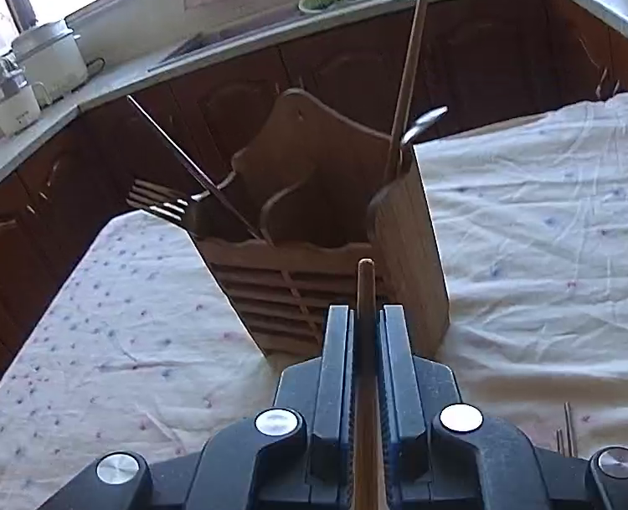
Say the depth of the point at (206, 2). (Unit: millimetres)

Looks like 1736 millimetres.

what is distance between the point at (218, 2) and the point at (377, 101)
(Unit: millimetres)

Somewhere around 837 millimetres.

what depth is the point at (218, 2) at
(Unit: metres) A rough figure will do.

Roughly 1.73 metres.

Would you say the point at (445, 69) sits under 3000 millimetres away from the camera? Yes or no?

Yes

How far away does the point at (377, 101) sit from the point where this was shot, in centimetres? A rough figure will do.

Around 134 centimetres.

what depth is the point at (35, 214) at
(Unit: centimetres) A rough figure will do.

Looks like 130 centimetres.

